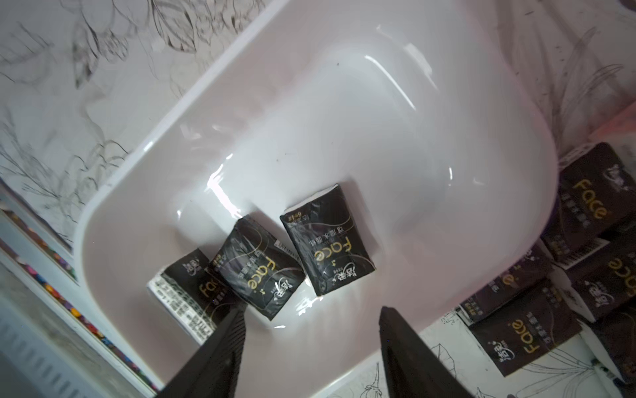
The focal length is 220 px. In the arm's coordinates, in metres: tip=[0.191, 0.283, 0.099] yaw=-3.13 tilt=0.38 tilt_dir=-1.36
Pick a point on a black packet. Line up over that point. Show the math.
Black packet: at (319, 223)
Spot straight below the gripper: (321, 262)
Gap right in the image ≈ -0.002 m
Gap up in the image ≈ 0.027 m
Image right, in the arm's axes = (cos(yaw), sin(yaw)) = (cos(-3.13), sin(-3.13)) = (-1.000, -0.012)
Image up, in the arm's axes = (-sin(yaw), cos(yaw)) = (0.012, -1.000)
Move = gap right × image right + gap up × image up = -0.002 × (-1.000, -0.012) + 0.027 × (0.012, -1.000) = (0.002, -0.027) m
Goal = tip + move = (0.191, 0.283) + (0.002, -0.027) = (0.193, 0.256) m
Length of the move = √(0.002² + (-0.027)²) = 0.027 m
Lined up before moving (within 0.02 m)? 0.027 ≥ 0.02, so no
